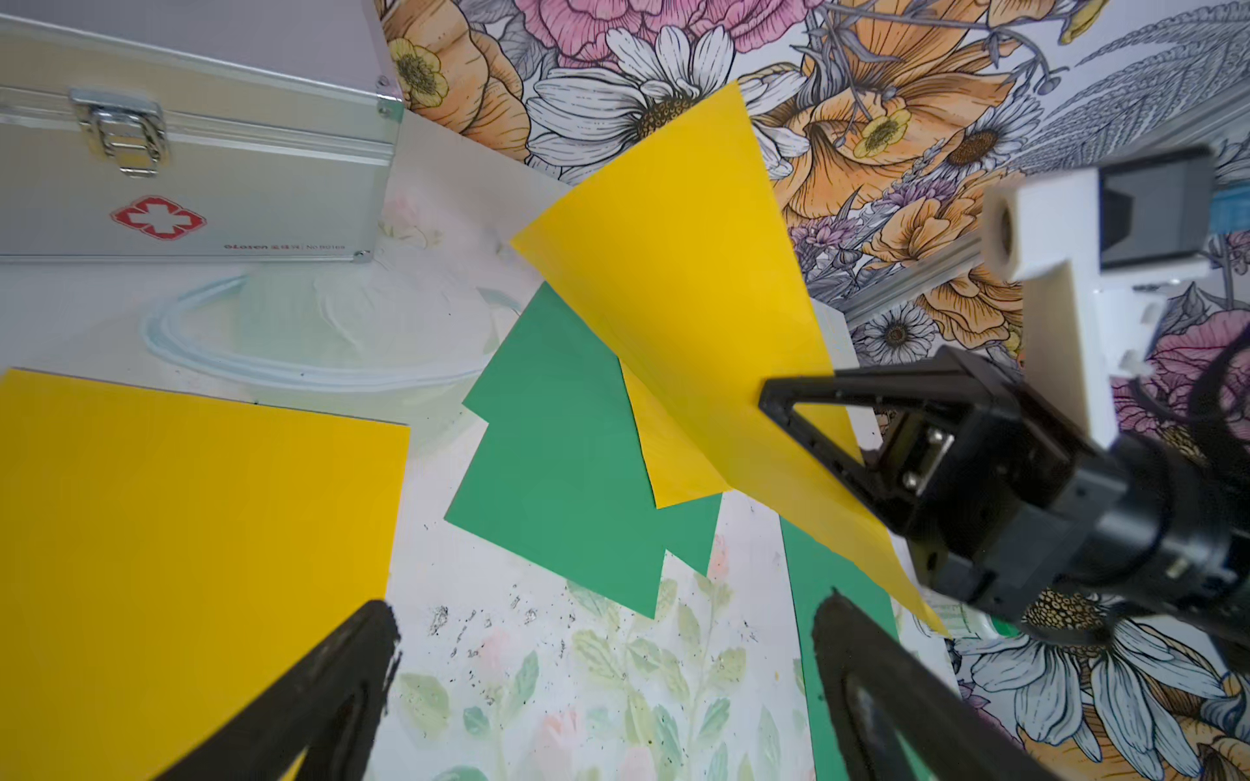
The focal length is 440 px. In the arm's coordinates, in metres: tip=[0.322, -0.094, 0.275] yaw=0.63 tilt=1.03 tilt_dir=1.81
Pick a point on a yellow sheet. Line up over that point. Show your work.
Yellow sheet: at (197, 522)
Spot straight below the gripper: (401, 611)
Offset right in the image ≈ -0.122 m
Offset up in the image ≈ 0.045 m
Image right, in the arm's axes = (cos(yaw), sin(yaw)) = (cos(0.63), sin(0.63)) = (0.808, 0.589)
Image up, in the arm's axes = (-sin(yaw), cos(yaw)) = (-0.589, 0.808)
Move = offset right × image right + offset up × image up = -0.122 × (0.808, 0.589) + 0.045 × (-0.589, 0.808) = (-0.125, -0.035) m
New position = tip + move = (0.322, -0.094) + (-0.125, -0.035) = (0.197, -0.129) m
Distance to move = √((-0.125)² + (-0.035)²) = 0.130 m
Lined up to begin with (within 0.02 m)? 0.130 ≥ 0.02, so no
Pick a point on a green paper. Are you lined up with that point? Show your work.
Green paper: at (553, 494)
Spot straight below the gripper: (401, 611)
Offset right in the image ≈ 0.110 m
Offset up in the image ≈ 0.086 m
Image right, in the arm's axes = (cos(yaw), sin(yaw)) = (cos(0.63), sin(0.63)) = (0.808, 0.589)
Image up, in the arm's axes = (-sin(yaw), cos(yaw)) = (-0.589, 0.808)
Move = offset right × image right + offset up × image up = 0.110 × (0.808, 0.589) + 0.086 × (-0.589, 0.808) = (0.038, 0.134) m
New position = tip + move = (0.322, -0.094) + (0.038, 0.134) = (0.360, 0.040) m
Distance to move = √(0.038² + 0.134²) = 0.139 m
Lined up (within 0.02 m)? 0.139 ≥ 0.02, so no
